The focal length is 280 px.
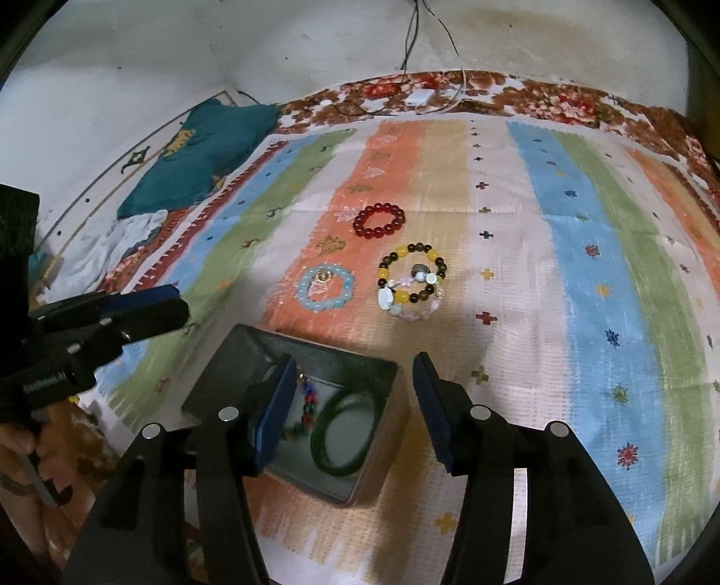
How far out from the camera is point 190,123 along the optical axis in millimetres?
767

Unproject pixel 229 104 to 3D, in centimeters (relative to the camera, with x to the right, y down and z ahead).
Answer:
(-58.8, -86.6, 93.7)

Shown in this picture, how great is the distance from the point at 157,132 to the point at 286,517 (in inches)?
46.72

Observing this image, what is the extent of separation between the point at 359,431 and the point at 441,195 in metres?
0.34

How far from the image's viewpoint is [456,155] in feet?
1.44

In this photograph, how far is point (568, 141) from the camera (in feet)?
1.36

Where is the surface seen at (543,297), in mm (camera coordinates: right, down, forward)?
(179, 2, 226)

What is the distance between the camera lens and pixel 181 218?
1.910 feet

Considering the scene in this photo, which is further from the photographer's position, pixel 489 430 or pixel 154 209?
pixel 154 209

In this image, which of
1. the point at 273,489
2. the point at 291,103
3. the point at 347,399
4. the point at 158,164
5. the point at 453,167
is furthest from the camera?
the point at 291,103

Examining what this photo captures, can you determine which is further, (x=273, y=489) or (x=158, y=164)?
(x=158, y=164)

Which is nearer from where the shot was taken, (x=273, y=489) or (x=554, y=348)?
(x=273, y=489)

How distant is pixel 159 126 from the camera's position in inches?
27.50

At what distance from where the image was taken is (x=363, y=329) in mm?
258

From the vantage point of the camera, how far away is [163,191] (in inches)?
24.15

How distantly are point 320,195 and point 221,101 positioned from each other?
1003 millimetres

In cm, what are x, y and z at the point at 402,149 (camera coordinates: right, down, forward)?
(8.8, -29.3, 49.7)

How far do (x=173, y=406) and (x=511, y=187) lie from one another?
1.734ft

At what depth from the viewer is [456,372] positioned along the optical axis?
20.7 cm

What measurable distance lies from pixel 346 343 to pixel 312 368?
0.268ft

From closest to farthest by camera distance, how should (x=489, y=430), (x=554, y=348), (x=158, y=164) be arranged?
(x=489, y=430) → (x=554, y=348) → (x=158, y=164)

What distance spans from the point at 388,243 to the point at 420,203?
0.09 m

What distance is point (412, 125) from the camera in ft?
1.87
